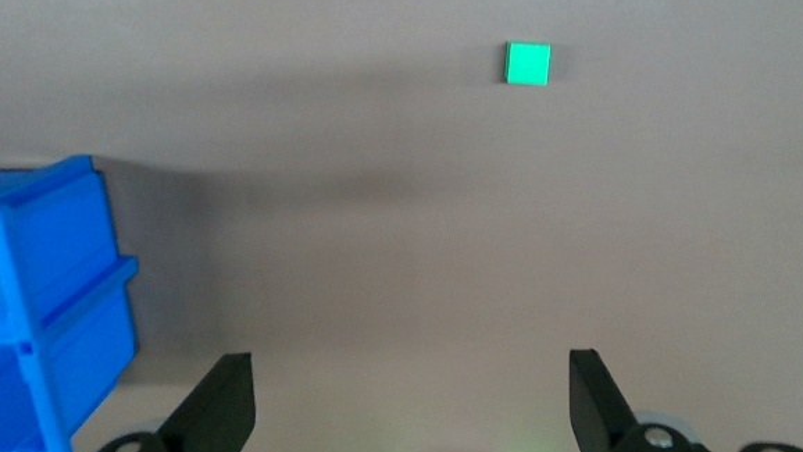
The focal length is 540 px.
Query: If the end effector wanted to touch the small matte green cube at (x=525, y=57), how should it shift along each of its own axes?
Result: right: 8.3 cm, up: 11.7 cm and forward: 33.2 cm
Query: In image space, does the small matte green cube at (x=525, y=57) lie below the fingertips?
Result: no
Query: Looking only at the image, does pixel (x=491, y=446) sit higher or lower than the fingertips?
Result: lower
